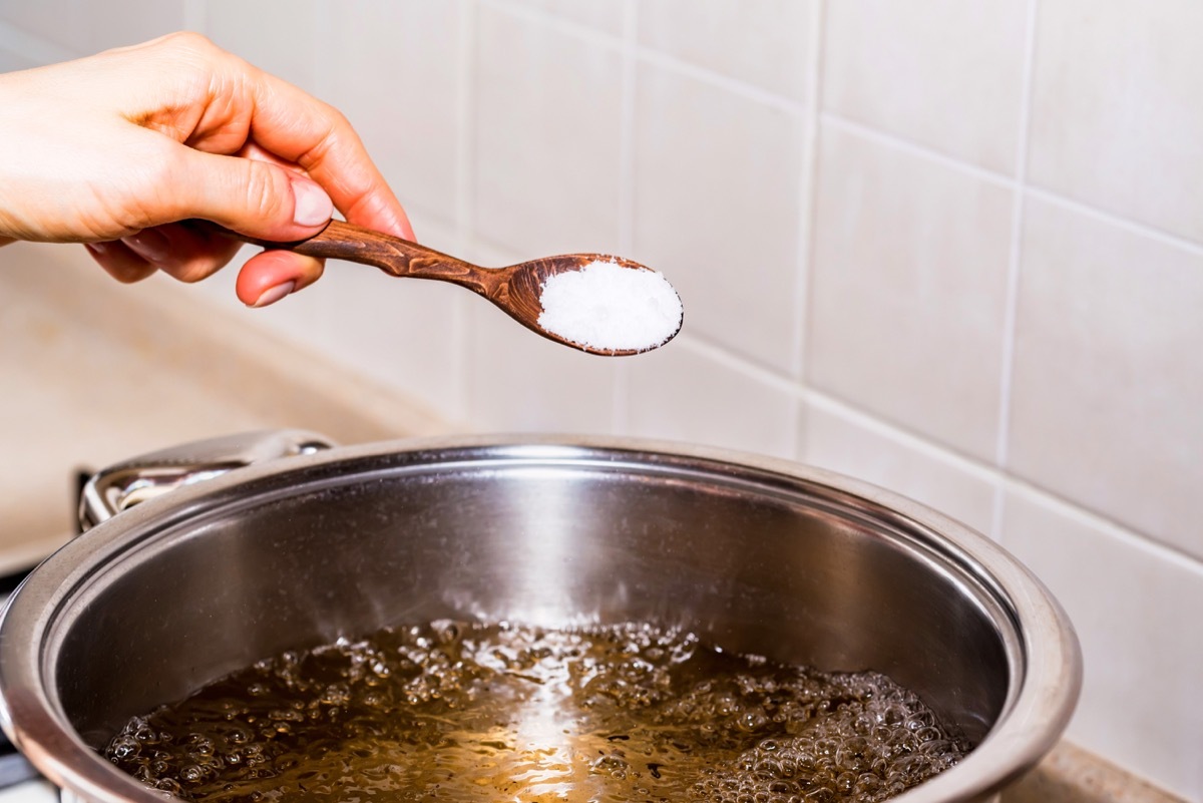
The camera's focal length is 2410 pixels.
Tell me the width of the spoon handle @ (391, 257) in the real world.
1.0cm
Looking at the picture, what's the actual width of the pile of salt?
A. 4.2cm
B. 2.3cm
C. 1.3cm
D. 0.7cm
B. 2.3cm
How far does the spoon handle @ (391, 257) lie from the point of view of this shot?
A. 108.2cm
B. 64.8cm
B. 64.8cm
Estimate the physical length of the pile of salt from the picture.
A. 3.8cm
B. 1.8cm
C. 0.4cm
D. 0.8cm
A. 3.8cm
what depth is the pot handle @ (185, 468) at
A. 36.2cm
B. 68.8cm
B. 68.8cm
